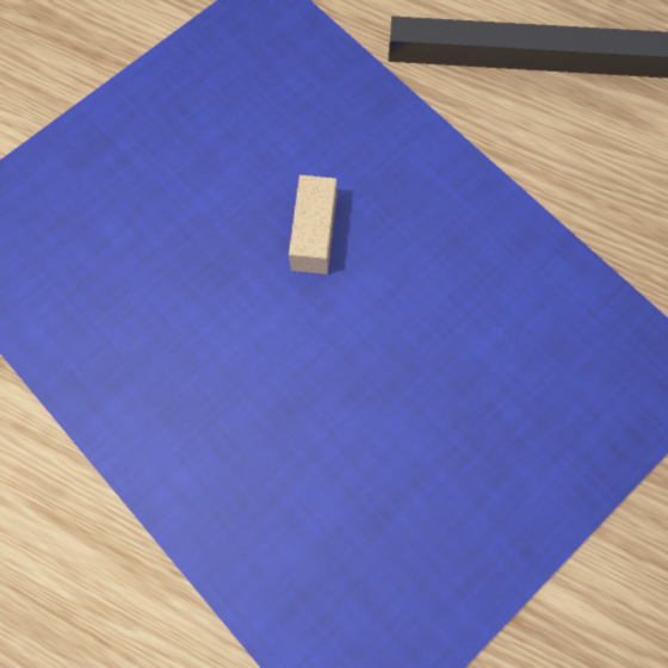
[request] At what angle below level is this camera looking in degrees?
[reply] 72°
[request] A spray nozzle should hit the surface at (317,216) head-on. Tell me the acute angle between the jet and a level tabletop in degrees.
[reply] 90°
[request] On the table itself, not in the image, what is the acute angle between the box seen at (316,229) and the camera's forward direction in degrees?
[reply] 7°
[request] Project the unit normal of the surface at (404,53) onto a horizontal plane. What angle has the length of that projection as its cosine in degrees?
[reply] 0°
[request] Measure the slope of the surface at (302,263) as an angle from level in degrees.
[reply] 90°
